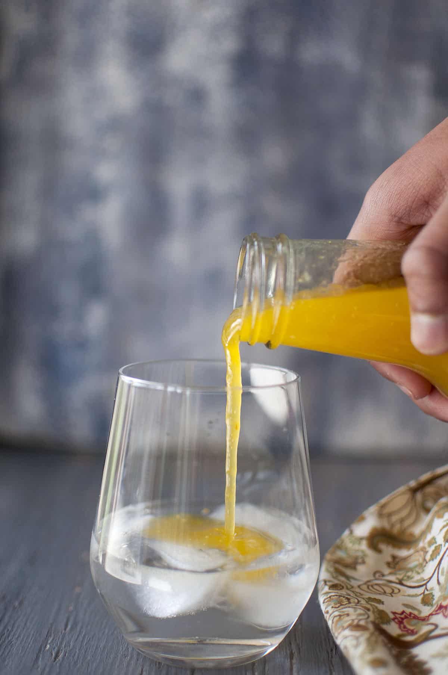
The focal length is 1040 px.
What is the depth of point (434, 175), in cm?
50.2
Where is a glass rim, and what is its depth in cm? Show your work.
Location: (202, 387)
Edges: (118, 376), (300, 378)
Apparent size = √((300 − 118)² + (378 − 376)²) = 182 px
Real size ≈ 6.8 cm
Distance = focal length × real size / apparent size = 1040 × 6.8 / 182 = 38.9 cm
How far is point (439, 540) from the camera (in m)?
0.46
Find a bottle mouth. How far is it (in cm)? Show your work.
Location: (264, 285)
Edges: (266, 237), (267, 343)
Apparent size = √((267 − 266)² + (343 − 237)²) = 106 px
Real size ≈ 4.2 cm
Distance = focal length × real size / apparent size = 1040 × 4.2 / 106 = 41.2 cm
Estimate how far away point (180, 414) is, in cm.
38.7
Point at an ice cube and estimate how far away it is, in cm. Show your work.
Location: (275, 530)
Edges: (221, 505), (314, 553)
Apparent size = √((314 − 221)² + (553 − 505)²) = 105 px
Real size ≈ 4.0 cm
Distance = focal length × real size / apparent size = 1040 × 4.0 / 105 = 39.6 cm
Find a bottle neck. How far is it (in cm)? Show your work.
Location: (302, 276)
Edges: (233, 299), (406, 244)
Apparent size = √((406 − 233)² + (299 − 244)²) = 182 px
Real size ≈ 7.2 cm
Distance = focal length × real size / apparent size = 1040 × 7.2 / 182 = 41.1 cm
